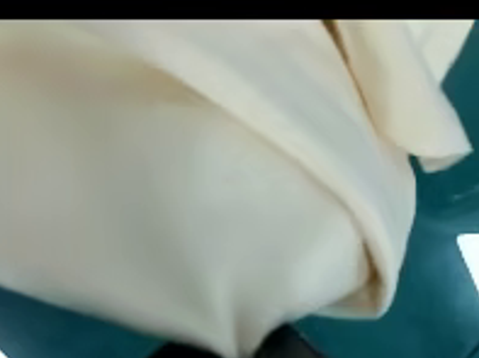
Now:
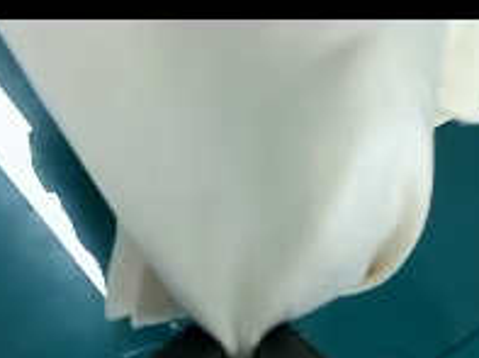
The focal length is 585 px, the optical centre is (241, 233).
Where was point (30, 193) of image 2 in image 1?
out of view
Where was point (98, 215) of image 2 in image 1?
out of view
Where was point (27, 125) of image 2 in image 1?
out of view
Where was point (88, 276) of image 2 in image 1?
out of view
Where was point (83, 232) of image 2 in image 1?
out of view
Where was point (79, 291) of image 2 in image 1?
out of view
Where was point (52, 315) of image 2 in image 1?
out of view
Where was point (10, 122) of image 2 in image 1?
out of view
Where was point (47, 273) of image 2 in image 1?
out of view
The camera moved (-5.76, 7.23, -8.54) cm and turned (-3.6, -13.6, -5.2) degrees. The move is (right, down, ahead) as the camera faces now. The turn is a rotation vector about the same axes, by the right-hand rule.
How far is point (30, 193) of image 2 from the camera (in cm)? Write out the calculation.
Same point in image 1: out of view, so can't triangulate
Estimated depth ~ 32.4 cm
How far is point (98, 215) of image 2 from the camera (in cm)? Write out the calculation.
Same point in image 1: out of view, so can't triangulate
Estimated depth ~ 33.5 cm
